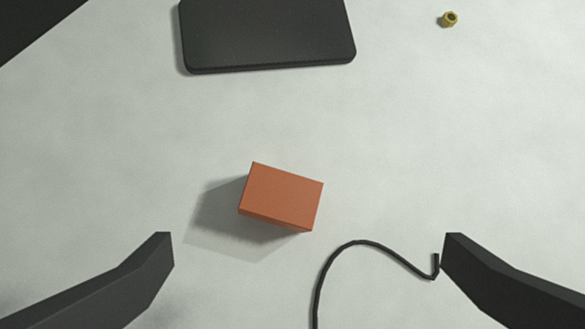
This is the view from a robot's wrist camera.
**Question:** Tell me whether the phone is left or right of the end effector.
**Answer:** Left

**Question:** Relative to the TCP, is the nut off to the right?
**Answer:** Yes

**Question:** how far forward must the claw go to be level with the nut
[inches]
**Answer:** 8.2 inches

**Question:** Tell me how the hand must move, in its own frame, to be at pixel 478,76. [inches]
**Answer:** 7.0 inches right, 2.8 inches up and 7.5 inches forward

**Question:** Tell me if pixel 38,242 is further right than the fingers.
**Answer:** No

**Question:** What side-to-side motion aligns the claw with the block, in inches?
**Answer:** 0.4 inches left

